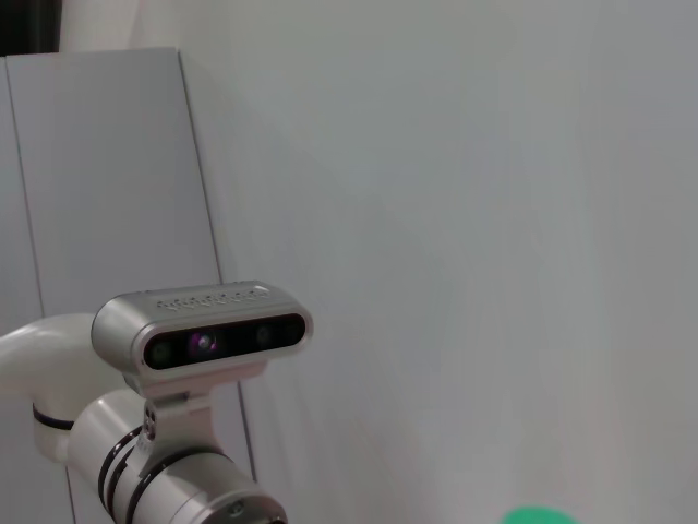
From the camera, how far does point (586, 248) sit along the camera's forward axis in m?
0.550

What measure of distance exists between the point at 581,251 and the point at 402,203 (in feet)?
0.843

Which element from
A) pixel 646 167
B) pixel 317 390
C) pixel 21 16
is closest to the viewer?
pixel 646 167

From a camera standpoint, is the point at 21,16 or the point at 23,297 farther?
the point at 21,16

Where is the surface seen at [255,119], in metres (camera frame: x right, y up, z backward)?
(-0.158, 0.226, -1.037)

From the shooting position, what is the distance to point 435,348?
77.6 cm

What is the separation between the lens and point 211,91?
1.174 m

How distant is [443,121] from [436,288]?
189 mm

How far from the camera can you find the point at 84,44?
1801 millimetres

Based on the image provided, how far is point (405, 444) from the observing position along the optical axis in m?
0.856

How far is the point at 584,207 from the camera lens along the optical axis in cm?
54.5

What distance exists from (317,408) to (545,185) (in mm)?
602

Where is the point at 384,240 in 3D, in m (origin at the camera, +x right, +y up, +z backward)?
(0.035, 0.028, -0.814)

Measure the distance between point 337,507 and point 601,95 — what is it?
773 mm

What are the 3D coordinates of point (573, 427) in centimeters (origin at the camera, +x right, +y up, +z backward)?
(19.5, -14.7, -59.9)

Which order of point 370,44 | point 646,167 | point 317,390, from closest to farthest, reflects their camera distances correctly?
point 646,167 → point 370,44 → point 317,390

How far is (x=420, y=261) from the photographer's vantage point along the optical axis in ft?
2.512

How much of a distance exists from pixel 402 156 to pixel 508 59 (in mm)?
187

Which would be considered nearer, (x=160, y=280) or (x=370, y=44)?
(x=370, y=44)

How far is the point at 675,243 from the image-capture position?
0.478 metres

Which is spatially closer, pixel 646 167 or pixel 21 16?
pixel 646 167

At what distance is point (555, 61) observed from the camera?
543 millimetres

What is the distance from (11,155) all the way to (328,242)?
54.9 cm
